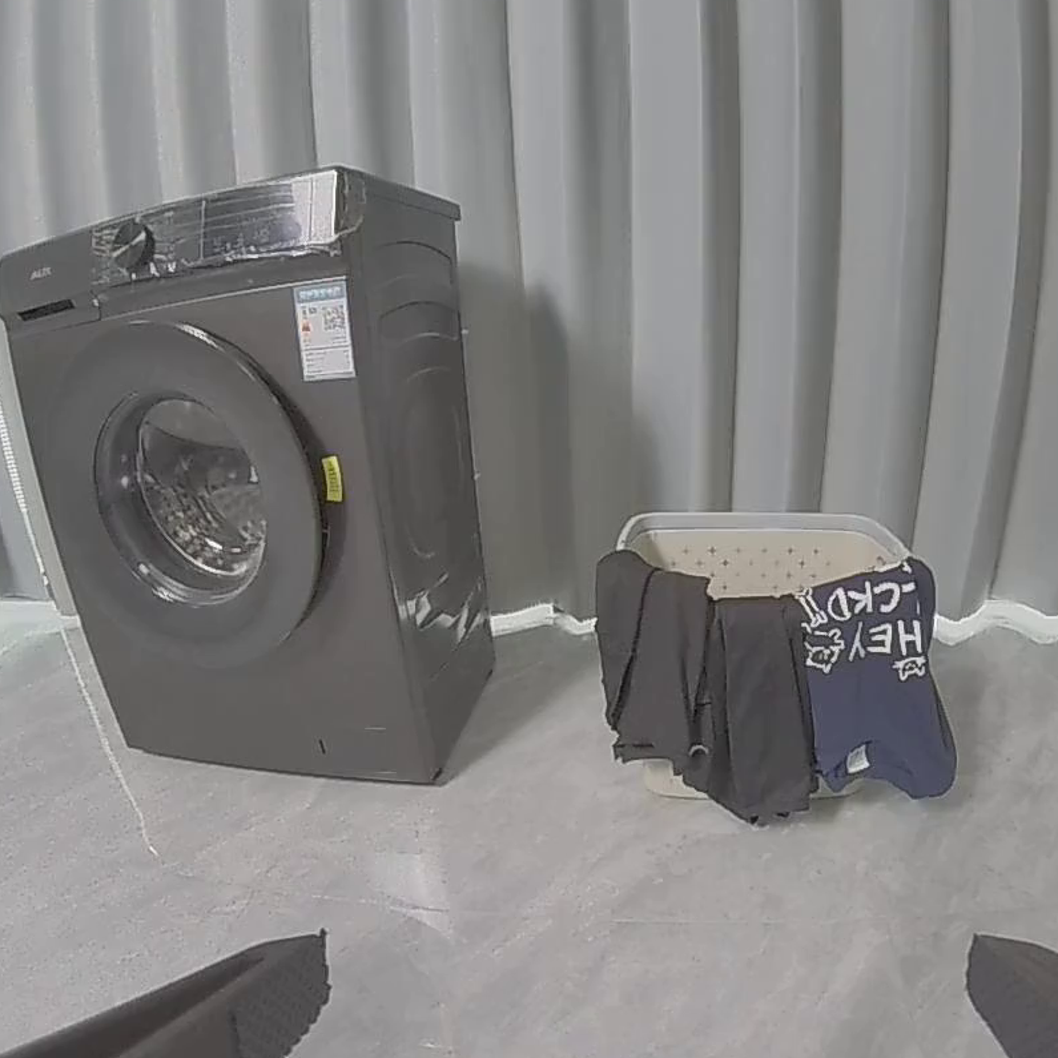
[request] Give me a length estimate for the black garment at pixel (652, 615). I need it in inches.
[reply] ~9.4 in
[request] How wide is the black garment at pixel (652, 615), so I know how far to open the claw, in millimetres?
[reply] ~129 mm
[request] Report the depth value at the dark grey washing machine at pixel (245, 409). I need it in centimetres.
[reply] ~73.2 cm
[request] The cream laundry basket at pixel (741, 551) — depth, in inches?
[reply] ~41.5 in
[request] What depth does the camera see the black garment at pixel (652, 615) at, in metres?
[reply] ~0.808 m
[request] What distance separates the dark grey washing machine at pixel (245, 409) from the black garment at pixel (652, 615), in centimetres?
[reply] ~53.9 cm
